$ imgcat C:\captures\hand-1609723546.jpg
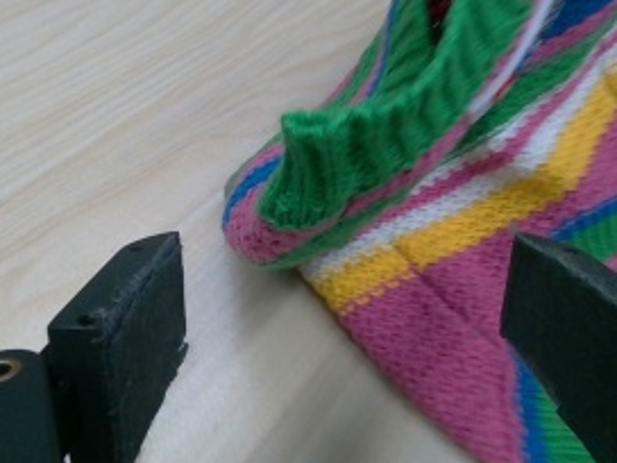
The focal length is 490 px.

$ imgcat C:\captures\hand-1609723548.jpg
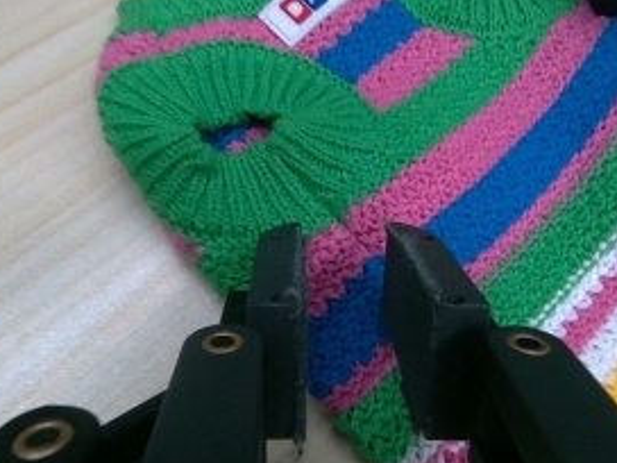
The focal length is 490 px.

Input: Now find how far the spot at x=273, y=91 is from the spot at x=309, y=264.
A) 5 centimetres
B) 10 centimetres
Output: A
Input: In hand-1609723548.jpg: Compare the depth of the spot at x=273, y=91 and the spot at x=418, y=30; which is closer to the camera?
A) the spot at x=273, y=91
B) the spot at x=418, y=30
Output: A
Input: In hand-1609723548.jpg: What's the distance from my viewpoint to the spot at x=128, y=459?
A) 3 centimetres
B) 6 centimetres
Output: B
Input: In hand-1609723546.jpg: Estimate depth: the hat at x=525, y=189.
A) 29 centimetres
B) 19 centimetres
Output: B
